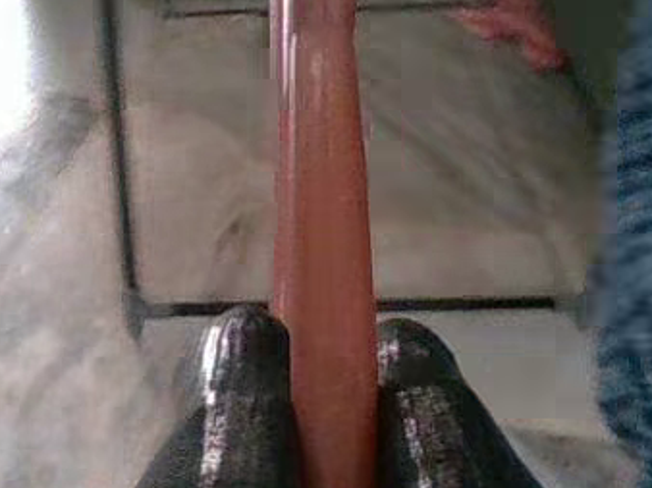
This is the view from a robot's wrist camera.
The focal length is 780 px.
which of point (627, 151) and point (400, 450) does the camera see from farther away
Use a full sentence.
When point (627, 151) and point (400, 450) are compared by camera distance, the farther is point (627, 151).
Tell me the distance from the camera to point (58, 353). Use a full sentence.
From the look of it, point (58, 353) is 85.8 cm from the camera.
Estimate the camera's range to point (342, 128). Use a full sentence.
The range from the camera to point (342, 128) is 9.8 cm.
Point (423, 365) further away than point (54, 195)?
no
